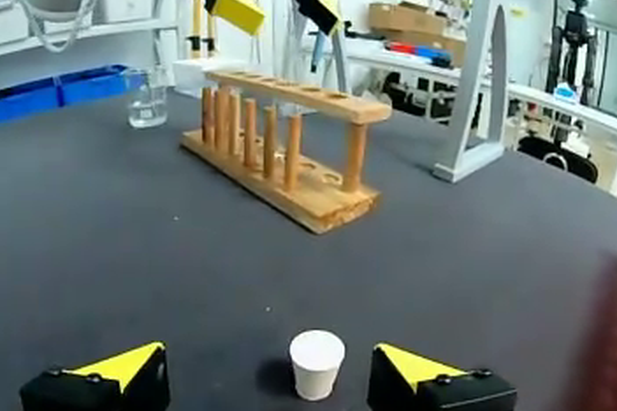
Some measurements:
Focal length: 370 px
**Question:** Give me the direct distance from the desk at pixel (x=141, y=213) to the stopper at pixel (x=319, y=364).
**Answer:** 20.2 cm

**Question:** How wide is the stopper where the fingers would close on it?
**Answer:** 1.8 cm

